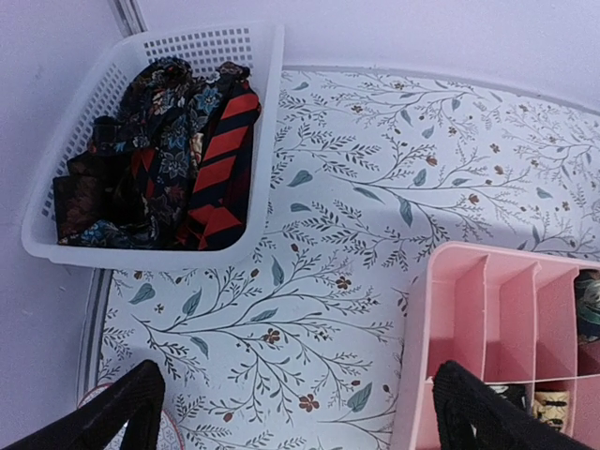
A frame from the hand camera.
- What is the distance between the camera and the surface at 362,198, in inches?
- Looks like 14.4 inches.
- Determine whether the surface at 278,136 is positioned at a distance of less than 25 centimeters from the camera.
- No
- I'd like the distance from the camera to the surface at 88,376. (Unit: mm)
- About 287 millimeters.
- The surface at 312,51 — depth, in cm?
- It's 46.2 centimeters away.
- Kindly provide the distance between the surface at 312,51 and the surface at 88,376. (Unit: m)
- Best guess: 0.553 meters.
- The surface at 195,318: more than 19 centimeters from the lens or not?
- Yes
